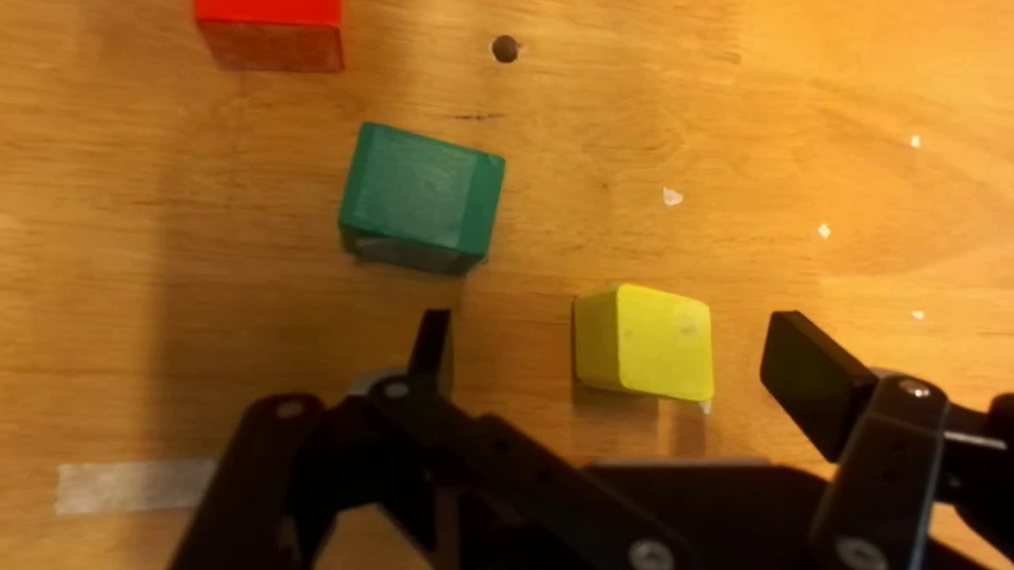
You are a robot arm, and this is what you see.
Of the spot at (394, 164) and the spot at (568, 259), the spot at (394, 164) is higher.
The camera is 7 inches above the work surface.
